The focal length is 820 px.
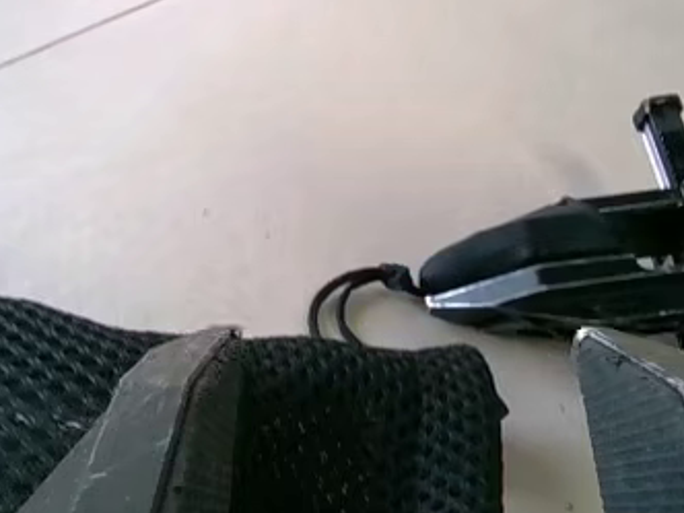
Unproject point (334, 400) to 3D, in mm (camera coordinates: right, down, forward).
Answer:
(-1, 22, 123)

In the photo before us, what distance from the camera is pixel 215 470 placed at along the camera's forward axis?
0.263 feet

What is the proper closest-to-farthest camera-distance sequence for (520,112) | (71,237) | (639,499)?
(639,499) < (71,237) < (520,112)

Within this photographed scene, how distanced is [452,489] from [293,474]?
0.024 meters

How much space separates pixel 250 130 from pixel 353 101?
37 mm

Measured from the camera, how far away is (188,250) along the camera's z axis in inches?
7.90

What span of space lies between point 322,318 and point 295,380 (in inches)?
2.95

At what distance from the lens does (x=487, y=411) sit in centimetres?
13.3

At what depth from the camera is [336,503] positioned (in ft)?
0.379

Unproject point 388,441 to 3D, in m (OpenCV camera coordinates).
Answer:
(0.007, 0.028, 0.124)

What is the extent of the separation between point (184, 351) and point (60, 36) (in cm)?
17.6

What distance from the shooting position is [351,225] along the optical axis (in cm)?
21.9

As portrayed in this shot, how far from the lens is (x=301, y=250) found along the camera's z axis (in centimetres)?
20.9

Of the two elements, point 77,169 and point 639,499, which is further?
point 77,169

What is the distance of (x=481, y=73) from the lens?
0.279 meters

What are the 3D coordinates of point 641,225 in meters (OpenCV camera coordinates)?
(0.071, -0.007, 0.197)

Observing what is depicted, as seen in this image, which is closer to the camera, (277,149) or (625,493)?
(625,493)

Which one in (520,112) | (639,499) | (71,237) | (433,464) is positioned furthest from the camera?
(520,112)

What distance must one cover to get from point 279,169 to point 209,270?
4.2cm

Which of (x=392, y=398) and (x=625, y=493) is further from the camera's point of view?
(x=392, y=398)

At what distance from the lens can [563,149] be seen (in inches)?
10.35

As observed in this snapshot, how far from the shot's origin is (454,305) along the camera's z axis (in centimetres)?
20.2
